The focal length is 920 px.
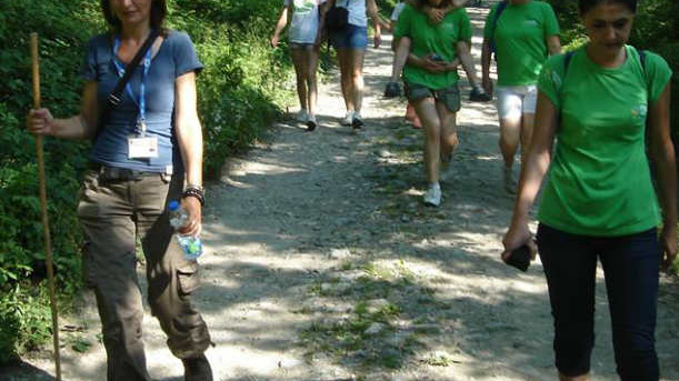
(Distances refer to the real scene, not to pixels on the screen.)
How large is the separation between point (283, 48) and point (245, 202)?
7.30 metres

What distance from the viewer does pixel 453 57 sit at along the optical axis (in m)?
8.40

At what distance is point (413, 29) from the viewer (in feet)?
27.6

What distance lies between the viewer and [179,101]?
431cm

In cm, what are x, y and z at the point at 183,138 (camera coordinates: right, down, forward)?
(-74, -25, 433)

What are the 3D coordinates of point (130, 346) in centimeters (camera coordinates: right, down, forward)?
(-96, 72, 421)

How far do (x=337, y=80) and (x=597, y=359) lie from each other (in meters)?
11.3

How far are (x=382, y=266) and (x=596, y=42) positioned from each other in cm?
359

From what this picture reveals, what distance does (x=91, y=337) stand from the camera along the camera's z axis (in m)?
5.73

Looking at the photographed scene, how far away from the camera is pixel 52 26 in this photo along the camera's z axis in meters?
8.09

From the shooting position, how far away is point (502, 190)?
9.08 metres

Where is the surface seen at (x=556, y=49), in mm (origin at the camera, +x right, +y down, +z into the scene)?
(1818, -1187, 7746)

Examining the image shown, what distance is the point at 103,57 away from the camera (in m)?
4.25

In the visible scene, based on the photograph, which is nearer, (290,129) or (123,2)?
(123,2)

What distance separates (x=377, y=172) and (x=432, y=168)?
1.45 meters

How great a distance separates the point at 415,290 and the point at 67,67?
3.79 metres

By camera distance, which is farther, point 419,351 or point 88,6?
point 88,6

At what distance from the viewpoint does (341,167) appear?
33.1 ft

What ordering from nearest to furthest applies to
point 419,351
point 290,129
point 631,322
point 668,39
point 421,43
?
point 631,322, point 419,351, point 421,43, point 290,129, point 668,39

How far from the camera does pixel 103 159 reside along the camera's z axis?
4.28 m

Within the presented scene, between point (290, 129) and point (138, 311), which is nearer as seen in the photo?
point (138, 311)

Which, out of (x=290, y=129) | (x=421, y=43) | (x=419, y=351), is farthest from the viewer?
(x=290, y=129)

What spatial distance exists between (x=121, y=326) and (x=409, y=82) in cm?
473
